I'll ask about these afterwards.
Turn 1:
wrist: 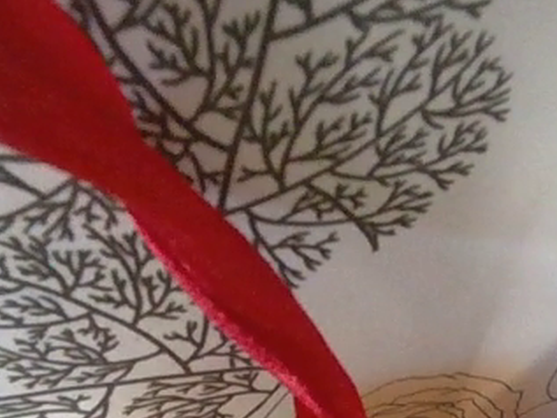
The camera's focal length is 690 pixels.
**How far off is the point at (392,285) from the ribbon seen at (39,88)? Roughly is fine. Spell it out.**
four centimetres

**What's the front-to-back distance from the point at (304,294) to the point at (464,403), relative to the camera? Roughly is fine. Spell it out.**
two centimetres

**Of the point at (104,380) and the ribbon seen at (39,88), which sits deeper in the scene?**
the point at (104,380)

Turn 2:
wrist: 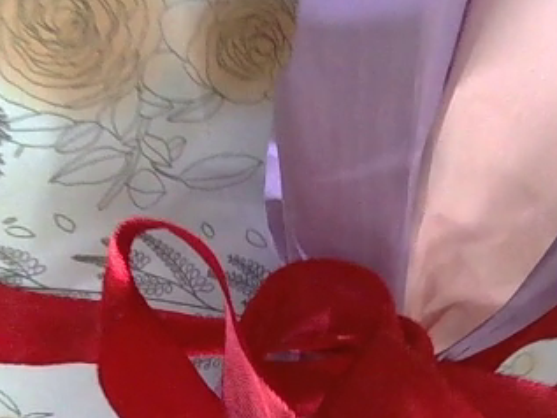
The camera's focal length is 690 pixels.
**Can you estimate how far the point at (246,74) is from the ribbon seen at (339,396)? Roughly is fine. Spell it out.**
eight centimetres

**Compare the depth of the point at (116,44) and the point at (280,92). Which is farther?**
the point at (116,44)

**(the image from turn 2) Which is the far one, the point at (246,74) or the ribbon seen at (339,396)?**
the point at (246,74)

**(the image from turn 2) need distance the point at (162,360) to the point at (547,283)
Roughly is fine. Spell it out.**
nine centimetres

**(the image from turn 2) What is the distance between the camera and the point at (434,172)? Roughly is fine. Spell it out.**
twelve centimetres

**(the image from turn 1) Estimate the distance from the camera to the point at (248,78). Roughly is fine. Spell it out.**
five centimetres

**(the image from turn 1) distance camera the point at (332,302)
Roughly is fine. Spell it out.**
seven centimetres

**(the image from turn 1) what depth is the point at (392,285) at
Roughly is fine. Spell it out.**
seven centimetres

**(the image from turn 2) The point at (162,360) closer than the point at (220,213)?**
yes

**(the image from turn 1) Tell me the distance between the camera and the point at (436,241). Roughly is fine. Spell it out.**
seven centimetres

